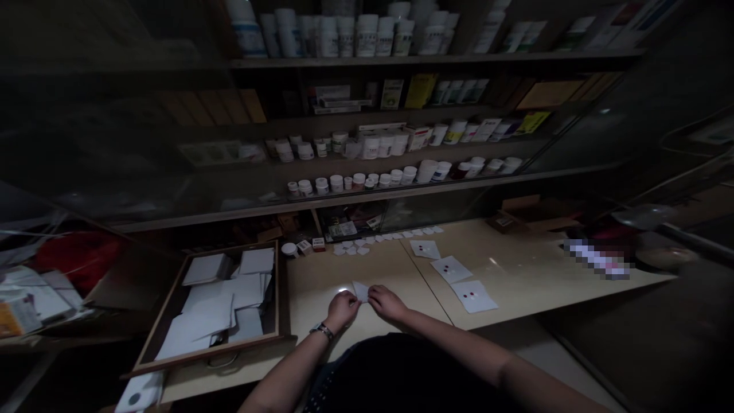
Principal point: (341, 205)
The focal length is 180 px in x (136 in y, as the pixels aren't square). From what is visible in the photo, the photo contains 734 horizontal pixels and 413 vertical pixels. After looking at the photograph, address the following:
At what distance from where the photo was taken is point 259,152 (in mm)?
457

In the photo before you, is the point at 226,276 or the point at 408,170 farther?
the point at 226,276

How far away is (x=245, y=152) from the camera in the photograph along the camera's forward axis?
45.4 centimetres

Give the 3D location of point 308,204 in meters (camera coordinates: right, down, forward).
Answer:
(-0.091, -0.002, 0.500)

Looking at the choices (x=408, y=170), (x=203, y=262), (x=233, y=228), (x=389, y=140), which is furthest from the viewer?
(x=233, y=228)

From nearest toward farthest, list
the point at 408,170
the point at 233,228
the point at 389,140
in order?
the point at 389,140, the point at 408,170, the point at 233,228

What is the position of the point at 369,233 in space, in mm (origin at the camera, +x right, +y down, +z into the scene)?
(117, 156, 757)

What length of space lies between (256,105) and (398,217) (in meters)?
0.68

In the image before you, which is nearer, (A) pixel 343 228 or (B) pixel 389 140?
(B) pixel 389 140

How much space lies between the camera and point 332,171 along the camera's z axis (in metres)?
0.51

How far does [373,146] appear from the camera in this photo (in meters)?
0.45

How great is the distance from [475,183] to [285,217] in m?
0.67

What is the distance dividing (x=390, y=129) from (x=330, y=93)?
20.8cm

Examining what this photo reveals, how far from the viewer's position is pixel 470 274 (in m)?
0.62

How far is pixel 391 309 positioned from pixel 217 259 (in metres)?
0.56

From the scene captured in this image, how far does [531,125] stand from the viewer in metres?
0.53

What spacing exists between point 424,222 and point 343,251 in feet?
1.28

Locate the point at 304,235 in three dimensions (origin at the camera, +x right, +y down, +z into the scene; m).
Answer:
(-0.157, 0.171, 0.768)

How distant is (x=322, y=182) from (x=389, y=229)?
0.42 m

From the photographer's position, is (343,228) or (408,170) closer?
(408,170)

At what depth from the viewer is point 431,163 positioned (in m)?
0.52

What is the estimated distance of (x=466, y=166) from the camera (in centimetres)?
54.9

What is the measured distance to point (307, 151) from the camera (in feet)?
1.51
